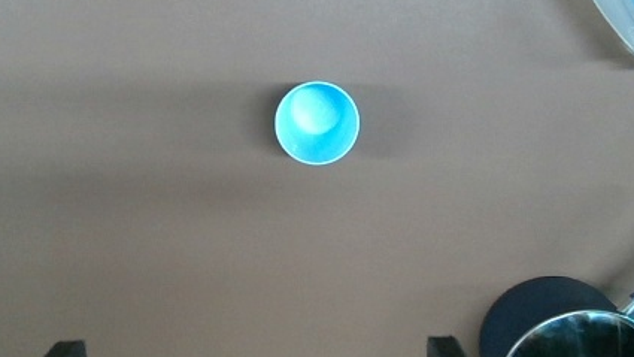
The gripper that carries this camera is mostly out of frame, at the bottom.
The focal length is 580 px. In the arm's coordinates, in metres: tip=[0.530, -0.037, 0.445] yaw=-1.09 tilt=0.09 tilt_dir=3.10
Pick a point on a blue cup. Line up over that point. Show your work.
Blue cup: at (318, 118)
Where the gripper would land: (302, 108)
Offset right in the image ≈ 0.016 m
Offset up in the image ≈ -0.011 m
Image right, in the arm's axes = (cos(yaw), sin(yaw)) = (cos(-1.09), sin(-1.09)) = (0.462, -0.887)
Image up, in the arm's axes = (-sin(yaw), cos(yaw)) = (0.887, 0.462)
Move = offset right * image right + offset up * image up = 0.016 * (0.462, -0.887) + (-0.011) * (0.887, 0.462) = (-0.002, -0.019) m
New position = tip + move = (0.530, -0.037) + (-0.002, -0.019) = (0.528, -0.056) m
Distance to move = sqrt((-0.002)^2 + (-0.019)^2) = 0.019 m
Lined up before moving (within 0.02 m)? 0.019 < 0.02, so yes
